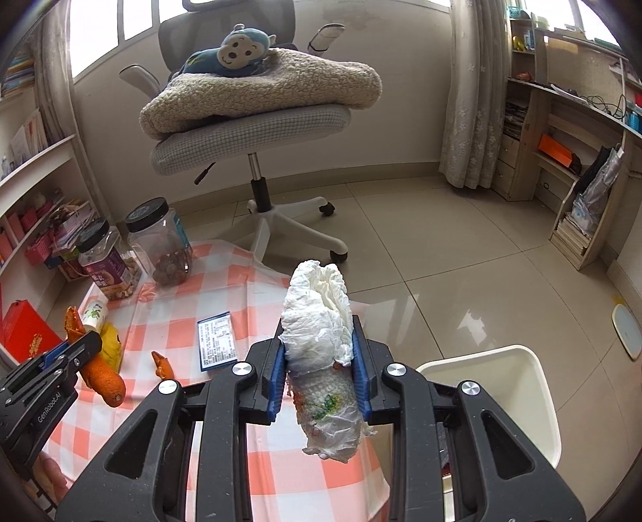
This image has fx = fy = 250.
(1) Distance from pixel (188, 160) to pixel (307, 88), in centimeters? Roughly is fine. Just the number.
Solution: 27
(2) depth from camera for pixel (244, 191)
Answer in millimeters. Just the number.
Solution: 1250
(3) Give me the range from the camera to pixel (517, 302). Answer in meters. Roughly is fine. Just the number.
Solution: 0.62
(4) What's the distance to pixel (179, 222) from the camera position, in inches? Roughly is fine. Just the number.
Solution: 17
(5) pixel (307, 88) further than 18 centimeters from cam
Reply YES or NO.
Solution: YES
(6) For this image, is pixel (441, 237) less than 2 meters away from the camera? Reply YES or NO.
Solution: YES
